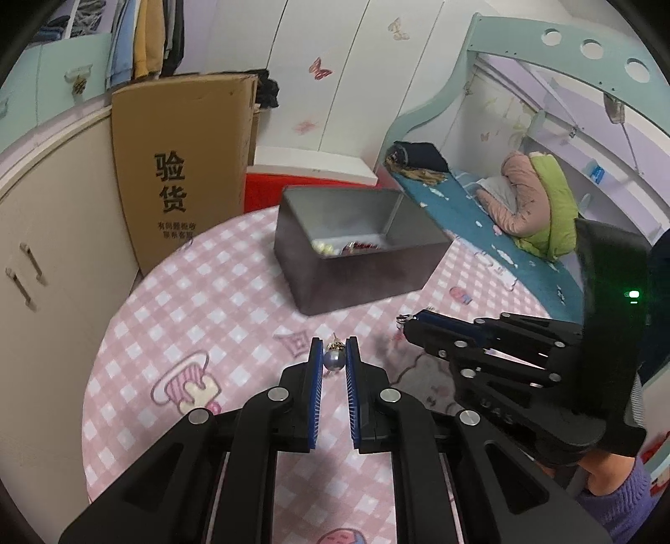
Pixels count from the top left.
<question>The surface at [318, 278] or the surface at [525, 114]: which one is farther away from the camera?</question>
<answer>the surface at [525, 114]</answer>
<question>Taking depth into account, what's the distance between the surface at [338, 124] and the surface at [395, 181]?</question>
<answer>about 0.47 metres</answer>
<question>Looking at this photo, is the surface at [129, 399] or the surface at [429, 93] farther from where the picture was taken?</question>
<answer>the surface at [429, 93]</answer>
